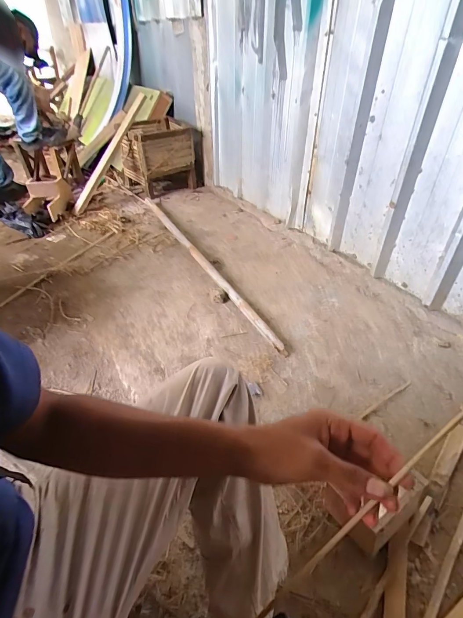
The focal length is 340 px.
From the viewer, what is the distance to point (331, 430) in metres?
0.303

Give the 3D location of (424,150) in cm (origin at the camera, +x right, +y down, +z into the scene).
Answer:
(62.1, -50.8, 108.8)

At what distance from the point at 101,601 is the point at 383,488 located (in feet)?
1.112

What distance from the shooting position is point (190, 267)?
151.8 centimetres

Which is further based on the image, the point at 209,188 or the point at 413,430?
the point at 209,188

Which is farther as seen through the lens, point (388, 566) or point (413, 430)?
point (413, 430)

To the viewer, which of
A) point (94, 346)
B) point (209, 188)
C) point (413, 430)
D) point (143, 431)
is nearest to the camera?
point (143, 431)

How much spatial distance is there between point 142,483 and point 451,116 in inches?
49.23

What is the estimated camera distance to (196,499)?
55.9 cm

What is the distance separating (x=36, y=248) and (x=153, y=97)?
4.336 feet

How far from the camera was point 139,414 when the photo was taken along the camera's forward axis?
0.363m

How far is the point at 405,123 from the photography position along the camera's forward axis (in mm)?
1107

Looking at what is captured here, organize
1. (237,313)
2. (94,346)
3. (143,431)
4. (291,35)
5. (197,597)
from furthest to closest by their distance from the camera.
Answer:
(291,35)
(237,313)
(94,346)
(197,597)
(143,431)

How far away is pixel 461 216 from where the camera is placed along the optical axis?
3.350 ft

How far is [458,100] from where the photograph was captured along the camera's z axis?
986 mm

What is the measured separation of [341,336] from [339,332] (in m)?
0.017

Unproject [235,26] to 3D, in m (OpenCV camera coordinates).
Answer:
(0.021, -1.413, 1.695)

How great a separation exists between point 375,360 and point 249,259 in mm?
713

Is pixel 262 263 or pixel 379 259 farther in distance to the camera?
pixel 262 263

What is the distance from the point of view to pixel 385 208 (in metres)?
1.262

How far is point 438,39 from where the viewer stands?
95.3 cm

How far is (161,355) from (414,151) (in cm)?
105.0

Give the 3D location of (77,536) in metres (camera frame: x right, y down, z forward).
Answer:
(-0.187, 0.275, 0.410)
